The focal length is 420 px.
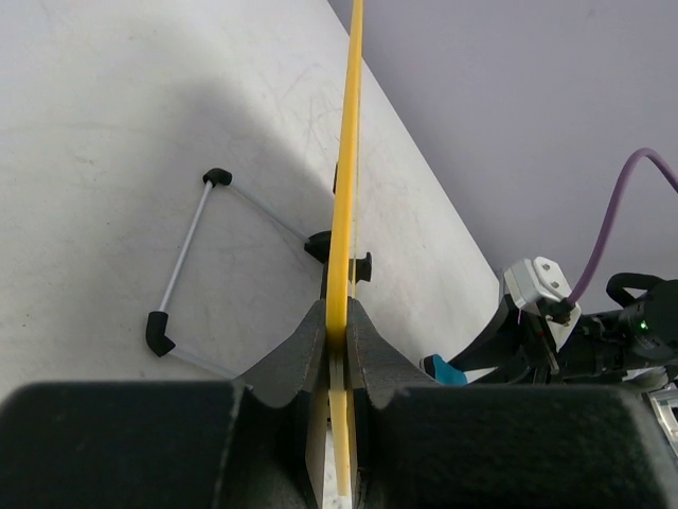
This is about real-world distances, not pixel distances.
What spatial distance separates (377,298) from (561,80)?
0.547 m

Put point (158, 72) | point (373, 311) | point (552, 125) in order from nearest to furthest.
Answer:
point (158, 72), point (373, 311), point (552, 125)

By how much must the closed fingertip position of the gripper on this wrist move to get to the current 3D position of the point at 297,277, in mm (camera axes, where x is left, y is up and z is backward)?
(37, 3, -212)

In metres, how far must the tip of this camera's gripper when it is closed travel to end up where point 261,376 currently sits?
0.070

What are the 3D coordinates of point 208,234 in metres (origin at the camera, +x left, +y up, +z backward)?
(0.098, 0.019, -0.305)

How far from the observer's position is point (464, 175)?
2.702 ft

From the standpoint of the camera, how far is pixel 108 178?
26.1cm

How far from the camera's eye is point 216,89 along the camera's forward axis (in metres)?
0.382

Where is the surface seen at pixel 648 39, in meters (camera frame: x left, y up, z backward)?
(-0.479, 0.344, -0.641)

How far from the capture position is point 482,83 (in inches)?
29.22

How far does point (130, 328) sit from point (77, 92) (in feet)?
0.528

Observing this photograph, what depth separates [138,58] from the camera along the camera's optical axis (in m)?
0.322

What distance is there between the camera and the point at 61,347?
20.3cm

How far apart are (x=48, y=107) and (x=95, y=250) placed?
96mm

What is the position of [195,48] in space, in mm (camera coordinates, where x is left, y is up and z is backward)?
(135, 197, -383)

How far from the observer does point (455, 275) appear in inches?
26.06

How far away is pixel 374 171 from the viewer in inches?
22.86

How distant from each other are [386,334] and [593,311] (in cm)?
64.1

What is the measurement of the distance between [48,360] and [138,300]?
56 millimetres

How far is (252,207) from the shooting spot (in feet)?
1.162

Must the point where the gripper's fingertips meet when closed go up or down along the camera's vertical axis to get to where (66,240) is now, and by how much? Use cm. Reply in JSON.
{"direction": "up", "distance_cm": 2.9}

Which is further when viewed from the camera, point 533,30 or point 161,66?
point 533,30

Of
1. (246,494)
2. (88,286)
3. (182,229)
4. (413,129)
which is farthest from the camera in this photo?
(413,129)

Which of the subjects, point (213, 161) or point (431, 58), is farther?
point (431, 58)

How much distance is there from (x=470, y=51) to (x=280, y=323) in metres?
0.642

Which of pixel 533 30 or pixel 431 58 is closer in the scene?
pixel 533 30

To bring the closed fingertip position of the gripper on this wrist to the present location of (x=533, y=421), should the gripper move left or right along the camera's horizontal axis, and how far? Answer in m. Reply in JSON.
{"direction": "right", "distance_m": 0.016}
